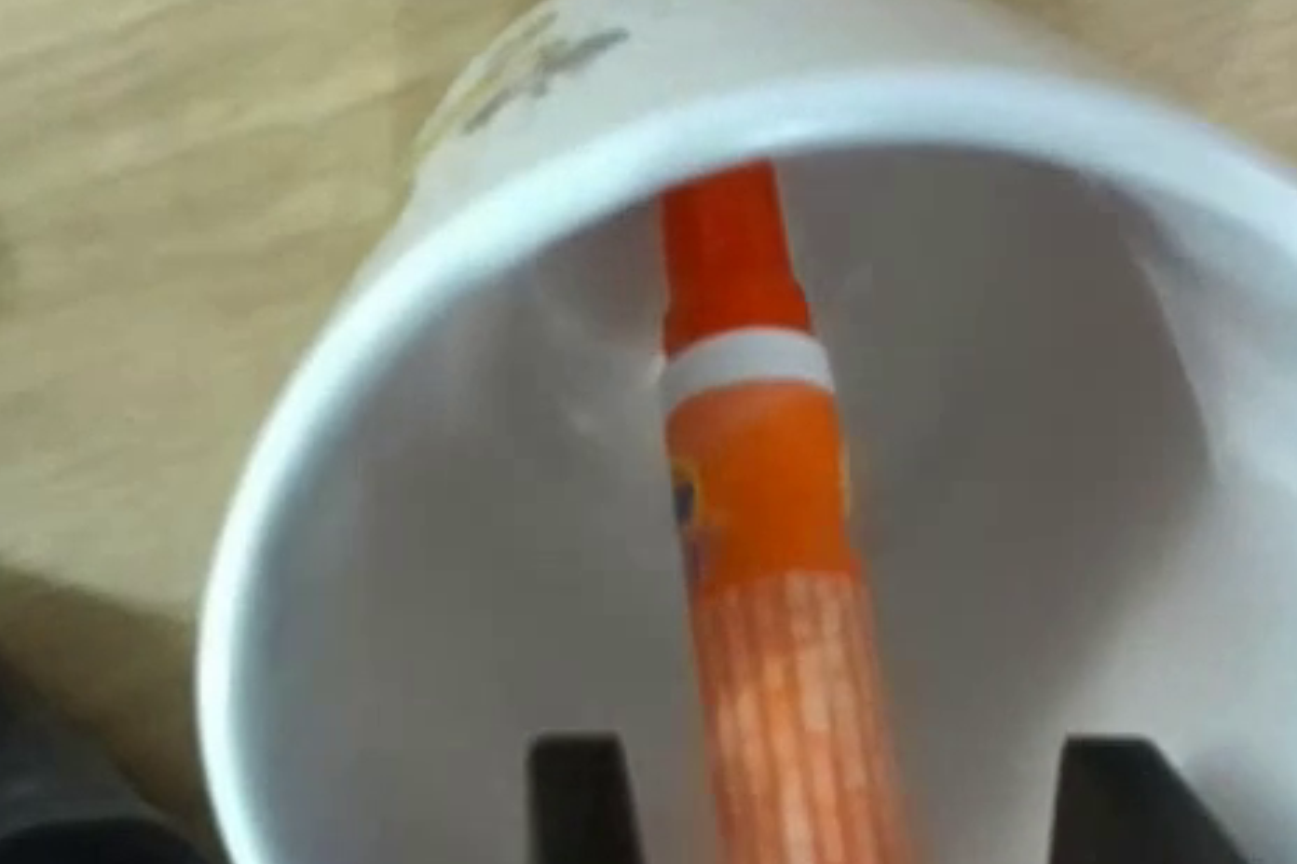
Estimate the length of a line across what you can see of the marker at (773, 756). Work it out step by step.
Actual size ≈ 1.5 cm
Edge pixels: (710, 767), (887, 738)
Size in the image = √((887 − 710)² + (767 − 738)²) = 179 px
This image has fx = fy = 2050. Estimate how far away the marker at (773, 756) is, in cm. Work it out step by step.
Depth = focal length × actual size / size in the image = 2050 × 1.5 / 179 = 17.2 cm
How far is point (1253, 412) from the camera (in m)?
0.170
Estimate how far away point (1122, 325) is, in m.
0.201
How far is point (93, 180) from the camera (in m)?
0.213
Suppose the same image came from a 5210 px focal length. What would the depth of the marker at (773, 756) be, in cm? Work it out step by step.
Depth = focal length × actual size / size in the image = 5210 × 1.5 / 179 = 43.7 cm
